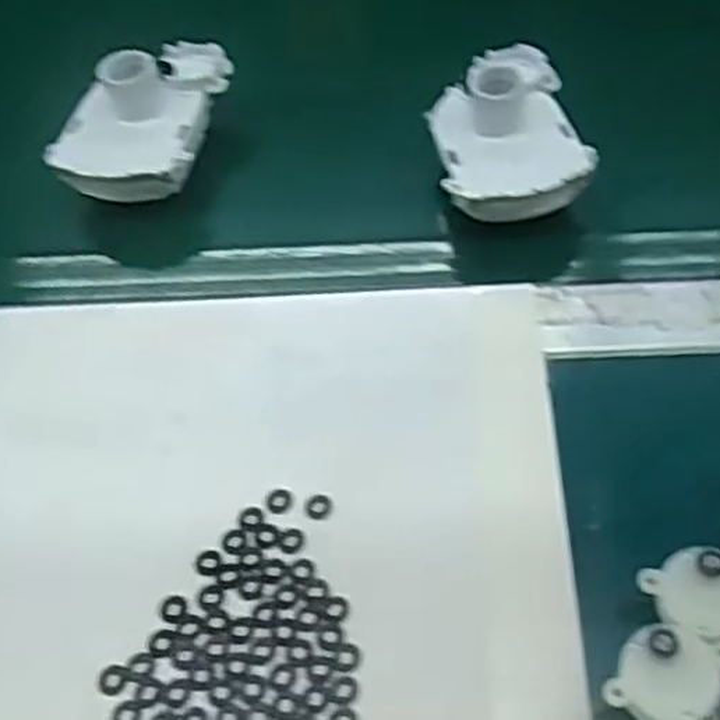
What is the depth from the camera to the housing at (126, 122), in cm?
47.6
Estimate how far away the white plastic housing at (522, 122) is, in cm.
45.1
